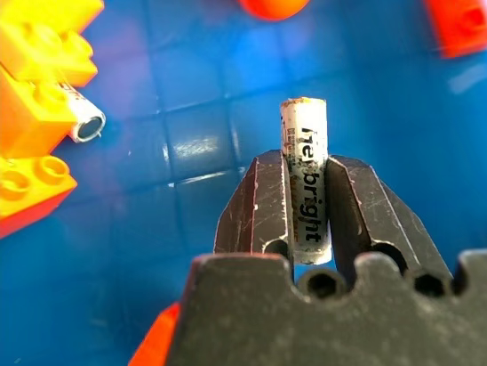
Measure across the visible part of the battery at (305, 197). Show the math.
Physical size ≈ 4.7 cm
Endpoints: (302, 97), (308, 263)
Size in the image = √((308 - 302)² + (263 - 97)²) = 166 px
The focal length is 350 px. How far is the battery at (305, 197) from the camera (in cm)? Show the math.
Depth = focal length · physical size / size in the image = 350 · 4.7 / 166 = 9.9 cm
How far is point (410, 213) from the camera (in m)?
0.073
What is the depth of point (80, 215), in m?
0.120
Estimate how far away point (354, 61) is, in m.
0.123
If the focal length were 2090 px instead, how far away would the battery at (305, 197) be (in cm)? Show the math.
Depth = focal length · physical size / size in the image = 2090 · 4.7 / 166 = 59.2 cm
